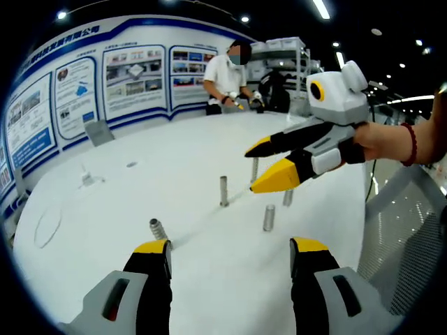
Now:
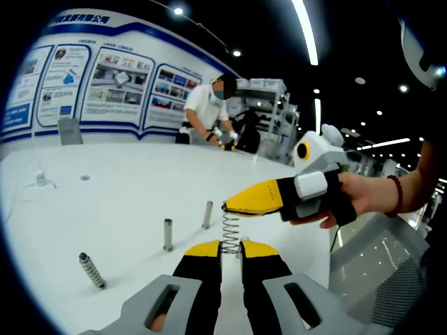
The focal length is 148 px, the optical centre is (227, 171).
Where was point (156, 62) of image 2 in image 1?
[165, 46]
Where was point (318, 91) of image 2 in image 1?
[338, 44]
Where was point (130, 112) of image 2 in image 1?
[155, 97]
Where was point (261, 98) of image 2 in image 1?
[282, 58]
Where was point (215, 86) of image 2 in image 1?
[230, 52]
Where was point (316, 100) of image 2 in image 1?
[338, 54]
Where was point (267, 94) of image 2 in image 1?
[287, 53]
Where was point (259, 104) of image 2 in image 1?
[281, 63]
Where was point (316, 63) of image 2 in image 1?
[327, 16]
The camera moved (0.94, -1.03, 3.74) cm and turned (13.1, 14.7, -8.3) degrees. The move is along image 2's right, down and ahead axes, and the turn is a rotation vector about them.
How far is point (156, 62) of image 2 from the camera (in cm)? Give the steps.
Same point in image 1: (165, 46)
Lens distortion: too large to triangulate
Depth by eye ~ 160.1 cm
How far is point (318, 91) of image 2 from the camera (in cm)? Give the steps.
Same point in image 1: (338, 44)
Lens distortion: too large to triangulate
Depth by eye ~ 309.0 cm
